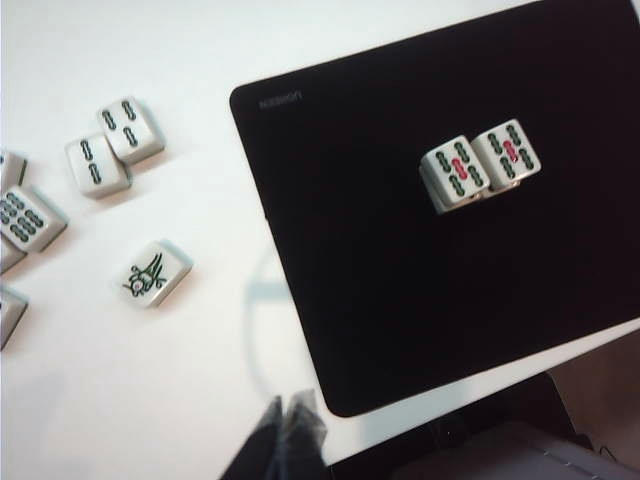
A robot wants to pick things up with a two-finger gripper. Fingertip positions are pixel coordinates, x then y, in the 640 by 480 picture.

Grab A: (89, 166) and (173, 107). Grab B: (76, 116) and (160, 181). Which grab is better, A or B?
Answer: B

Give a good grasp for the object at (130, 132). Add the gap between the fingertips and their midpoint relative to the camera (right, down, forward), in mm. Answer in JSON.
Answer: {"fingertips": [[88, 127], [147, 176]], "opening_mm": 64, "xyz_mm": [-172, -73, 372]}

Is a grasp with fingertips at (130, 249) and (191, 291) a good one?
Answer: Yes

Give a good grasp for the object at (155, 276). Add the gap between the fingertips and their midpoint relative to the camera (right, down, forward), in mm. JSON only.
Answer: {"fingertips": [[130, 251], [183, 298]], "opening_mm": 57, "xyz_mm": [-137, 27, 362]}

